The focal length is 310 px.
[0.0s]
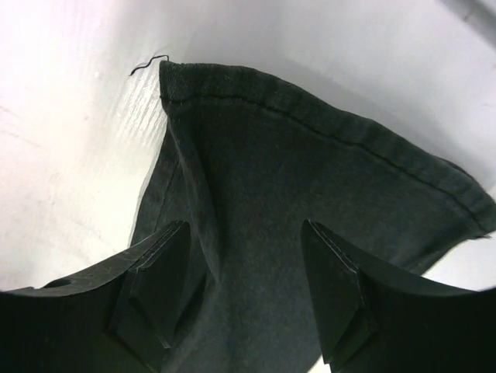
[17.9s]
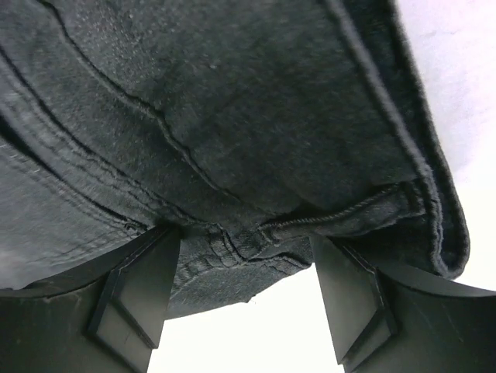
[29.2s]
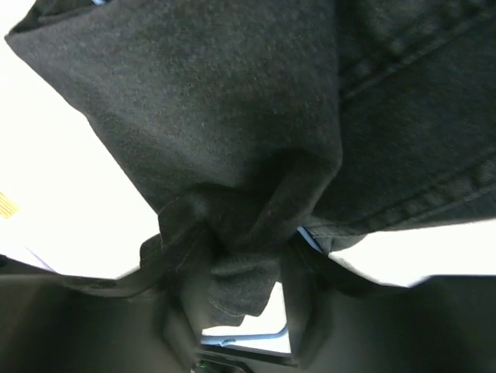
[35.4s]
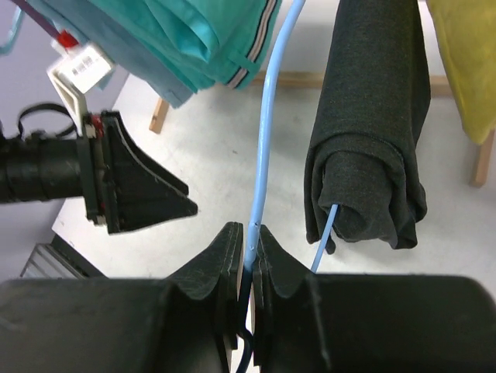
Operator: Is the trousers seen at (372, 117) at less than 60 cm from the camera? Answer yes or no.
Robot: yes
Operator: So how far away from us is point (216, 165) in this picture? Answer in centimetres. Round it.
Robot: Approximately 59 cm.
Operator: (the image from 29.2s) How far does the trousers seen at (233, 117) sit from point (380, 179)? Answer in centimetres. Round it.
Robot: I'd say 6 cm.
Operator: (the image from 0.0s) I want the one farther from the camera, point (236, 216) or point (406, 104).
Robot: Point (236, 216) is more distant.
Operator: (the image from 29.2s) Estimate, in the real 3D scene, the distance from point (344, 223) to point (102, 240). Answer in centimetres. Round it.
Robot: Best guess: 37 cm.
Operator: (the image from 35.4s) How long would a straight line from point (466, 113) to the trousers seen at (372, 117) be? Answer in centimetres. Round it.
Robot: Looks like 9 cm.
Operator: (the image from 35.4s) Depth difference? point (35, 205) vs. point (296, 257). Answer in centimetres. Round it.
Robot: Point (35, 205) is farther by 24 cm.
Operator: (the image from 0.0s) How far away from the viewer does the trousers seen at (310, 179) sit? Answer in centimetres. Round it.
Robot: Approximately 18 cm.
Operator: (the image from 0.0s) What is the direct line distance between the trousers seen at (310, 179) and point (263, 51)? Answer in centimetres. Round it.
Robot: Around 8 cm, point to point.
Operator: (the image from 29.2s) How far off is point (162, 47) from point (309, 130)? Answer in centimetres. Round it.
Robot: Around 5 cm, point to point.
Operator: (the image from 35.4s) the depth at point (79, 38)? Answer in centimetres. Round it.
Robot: I'd say 35 cm.
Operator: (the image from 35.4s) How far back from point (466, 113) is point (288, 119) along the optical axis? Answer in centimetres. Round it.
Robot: Something like 29 cm.
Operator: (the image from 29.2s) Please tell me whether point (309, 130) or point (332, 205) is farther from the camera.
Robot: Probably point (332, 205).
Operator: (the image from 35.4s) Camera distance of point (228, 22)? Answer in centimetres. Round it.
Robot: 30 cm.
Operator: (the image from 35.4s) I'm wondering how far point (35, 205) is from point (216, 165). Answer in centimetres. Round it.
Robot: approx 48 cm
